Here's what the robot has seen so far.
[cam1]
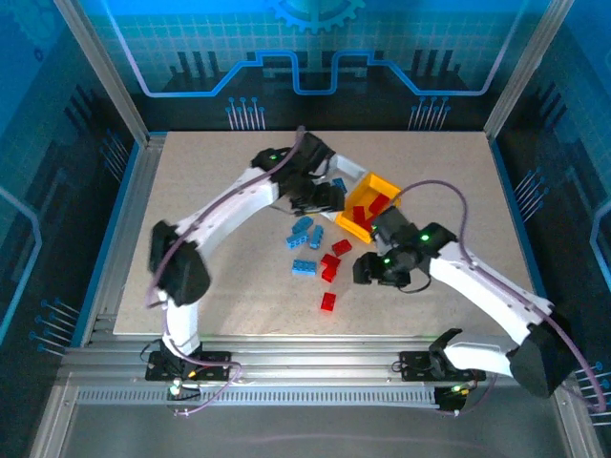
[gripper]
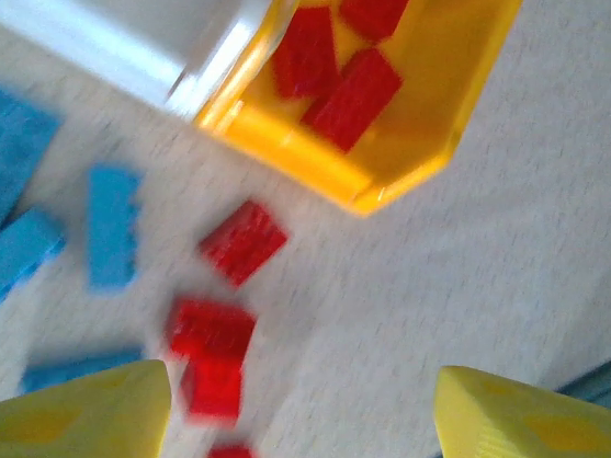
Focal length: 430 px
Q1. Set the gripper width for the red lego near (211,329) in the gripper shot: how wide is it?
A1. 0.033m

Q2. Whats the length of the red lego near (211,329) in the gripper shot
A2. 0.049m

